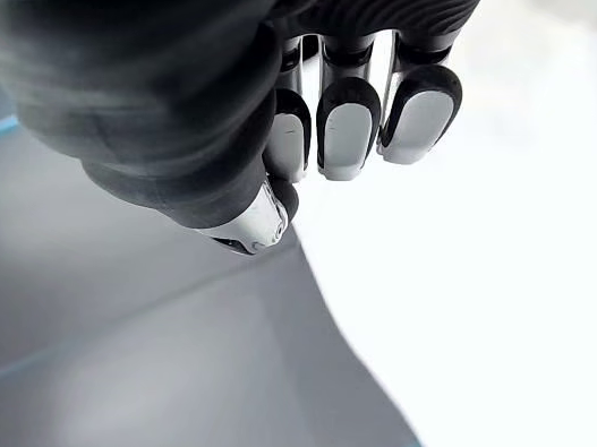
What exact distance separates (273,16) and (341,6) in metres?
0.017

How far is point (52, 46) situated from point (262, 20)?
0.033 meters

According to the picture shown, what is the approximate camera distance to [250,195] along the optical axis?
3.24 inches

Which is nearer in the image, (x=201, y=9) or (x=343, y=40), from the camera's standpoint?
(x=201, y=9)

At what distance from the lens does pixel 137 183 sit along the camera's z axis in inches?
2.60

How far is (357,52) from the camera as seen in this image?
10.2cm

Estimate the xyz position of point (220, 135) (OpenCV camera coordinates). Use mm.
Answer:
(-14, -16, 60)

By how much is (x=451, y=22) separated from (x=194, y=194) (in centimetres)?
7.2

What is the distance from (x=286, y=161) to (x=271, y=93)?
0.144 feet

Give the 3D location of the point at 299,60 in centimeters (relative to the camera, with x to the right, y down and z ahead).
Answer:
(0.0, -4.8, 10.0)

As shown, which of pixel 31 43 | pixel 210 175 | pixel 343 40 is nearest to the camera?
pixel 31 43

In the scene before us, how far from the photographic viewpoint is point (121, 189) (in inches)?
2.72

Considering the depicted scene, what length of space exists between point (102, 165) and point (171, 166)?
0.014m

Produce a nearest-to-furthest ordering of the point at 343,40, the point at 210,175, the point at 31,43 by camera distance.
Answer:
the point at 31,43
the point at 210,175
the point at 343,40

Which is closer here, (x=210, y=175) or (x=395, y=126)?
(x=210, y=175)

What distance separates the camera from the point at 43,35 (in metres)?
0.042

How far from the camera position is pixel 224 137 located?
0.061 meters

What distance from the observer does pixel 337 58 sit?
105mm

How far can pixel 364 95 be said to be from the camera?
10.1cm

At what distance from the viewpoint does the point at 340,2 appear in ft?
0.229

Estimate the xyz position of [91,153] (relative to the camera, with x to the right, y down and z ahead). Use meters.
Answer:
(-0.036, -0.012, 0.058)
